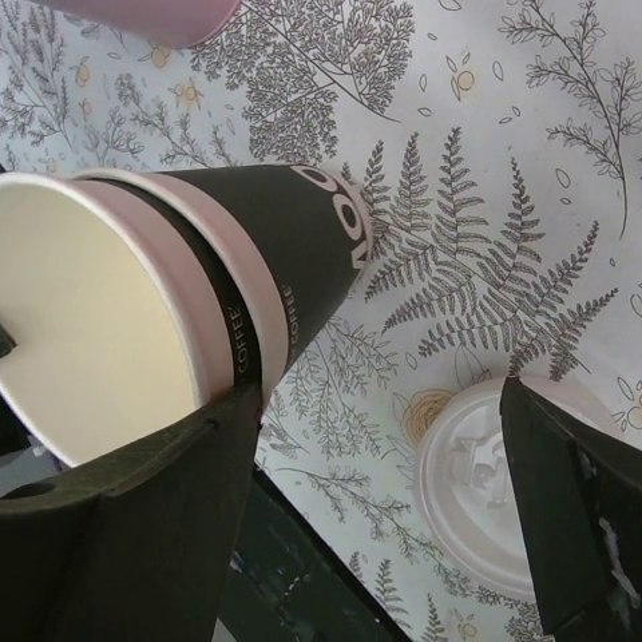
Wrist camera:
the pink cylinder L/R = Left.
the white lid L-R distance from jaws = Right 3.6cm.
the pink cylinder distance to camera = 25.3cm.
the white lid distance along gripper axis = 1.4cm.
